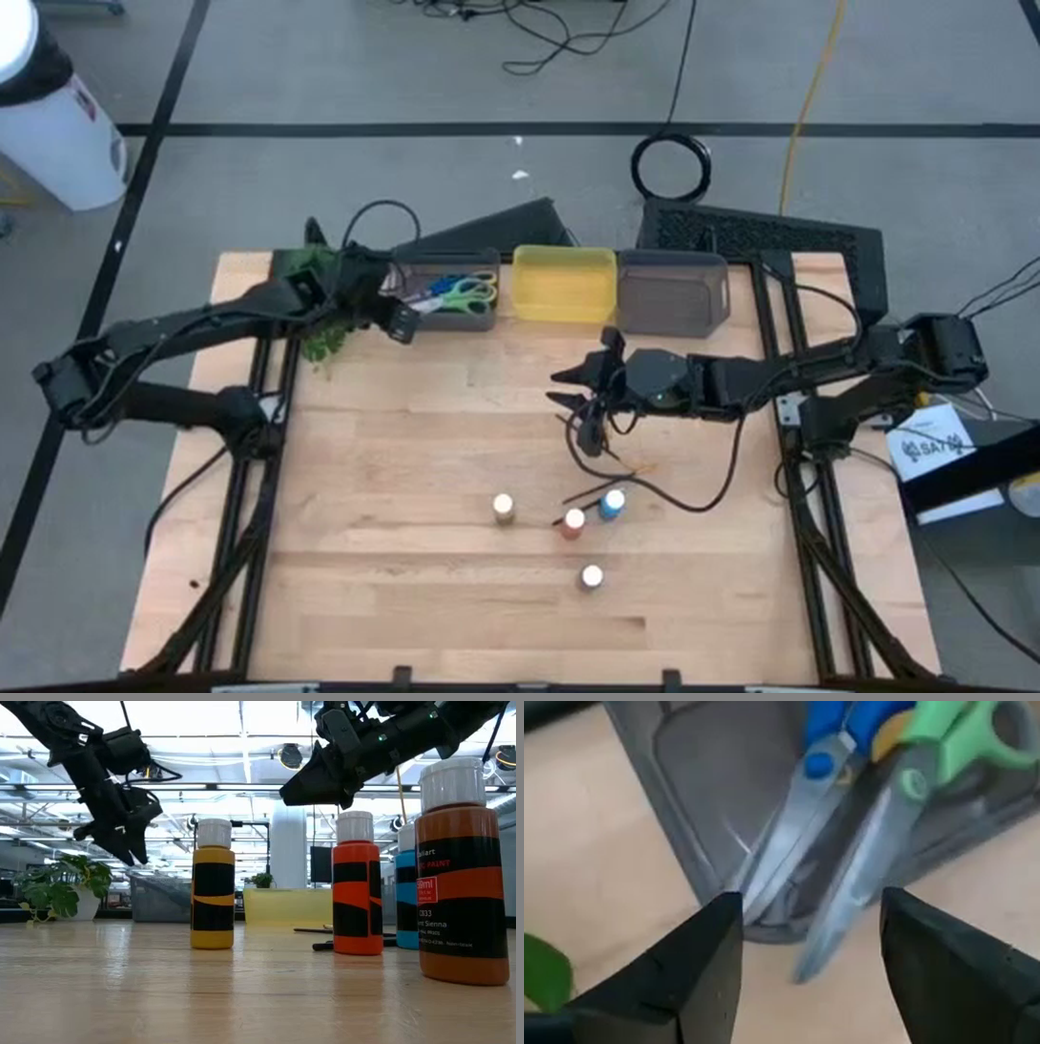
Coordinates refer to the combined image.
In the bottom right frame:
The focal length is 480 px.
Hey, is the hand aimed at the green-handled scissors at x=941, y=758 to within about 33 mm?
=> Nope.
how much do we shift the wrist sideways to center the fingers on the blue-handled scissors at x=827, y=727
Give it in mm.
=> 13 mm to the right.
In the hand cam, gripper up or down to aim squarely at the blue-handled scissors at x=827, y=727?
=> Up.
